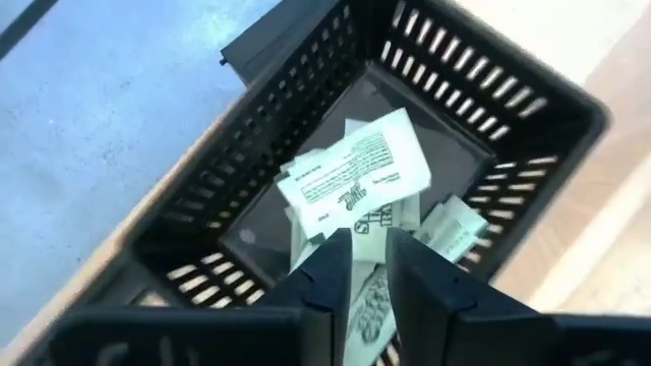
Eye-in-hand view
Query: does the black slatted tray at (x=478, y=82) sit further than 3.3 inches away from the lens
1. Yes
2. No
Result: 1. Yes
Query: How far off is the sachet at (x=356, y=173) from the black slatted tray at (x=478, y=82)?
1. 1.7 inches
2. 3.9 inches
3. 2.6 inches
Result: 3. 2.6 inches
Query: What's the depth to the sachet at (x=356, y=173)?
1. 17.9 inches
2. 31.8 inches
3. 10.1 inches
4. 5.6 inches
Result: 4. 5.6 inches
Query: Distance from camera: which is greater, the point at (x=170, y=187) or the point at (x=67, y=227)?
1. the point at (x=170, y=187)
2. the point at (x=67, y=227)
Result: 2. the point at (x=67, y=227)
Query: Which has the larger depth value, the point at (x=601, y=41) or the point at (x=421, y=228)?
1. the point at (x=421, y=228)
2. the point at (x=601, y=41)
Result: 2. the point at (x=601, y=41)
